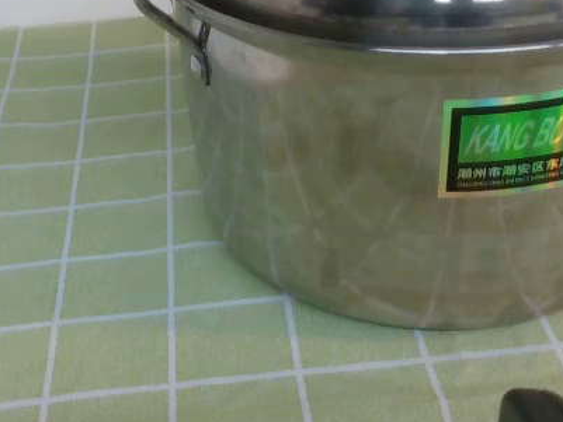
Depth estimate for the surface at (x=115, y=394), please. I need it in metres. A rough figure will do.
0.33 m

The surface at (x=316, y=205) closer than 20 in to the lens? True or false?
true

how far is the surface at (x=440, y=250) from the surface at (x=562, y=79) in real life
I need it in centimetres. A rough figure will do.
8 cm

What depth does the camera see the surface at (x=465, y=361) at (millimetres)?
335 mm

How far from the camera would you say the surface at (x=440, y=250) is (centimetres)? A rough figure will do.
31 cm

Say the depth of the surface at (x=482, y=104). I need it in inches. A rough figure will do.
10 in

